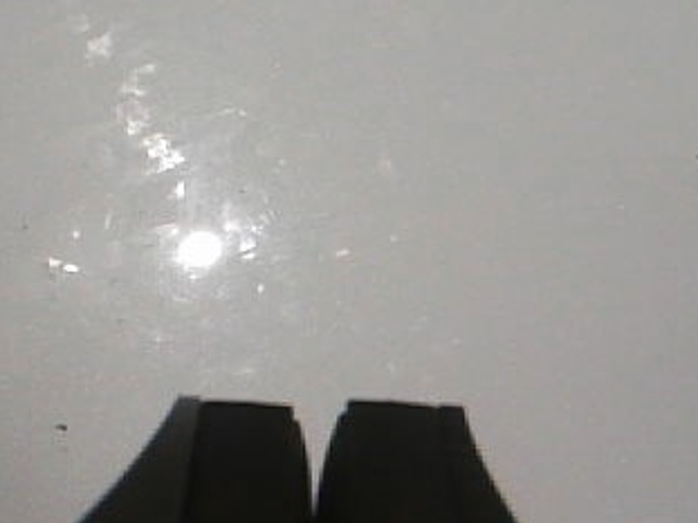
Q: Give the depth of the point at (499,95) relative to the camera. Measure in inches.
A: Measured from the camera, the point at (499,95) is 15.7 in away.
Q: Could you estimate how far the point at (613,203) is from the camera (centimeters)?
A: In camera coordinates, the point at (613,203) has a depth of 38.0 cm.
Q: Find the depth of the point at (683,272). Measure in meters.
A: The point at (683,272) has a depth from the camera of 0.369 m.
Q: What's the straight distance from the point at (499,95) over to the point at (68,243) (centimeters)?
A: Measured in 3D, the distance from the point at (499,95) to the point at (68,243) is 16.2 cm.
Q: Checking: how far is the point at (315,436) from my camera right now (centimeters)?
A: In this image, the depth of the point at (315,436) is roughly 32.9 cm.
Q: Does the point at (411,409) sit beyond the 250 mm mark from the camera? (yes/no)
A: No.
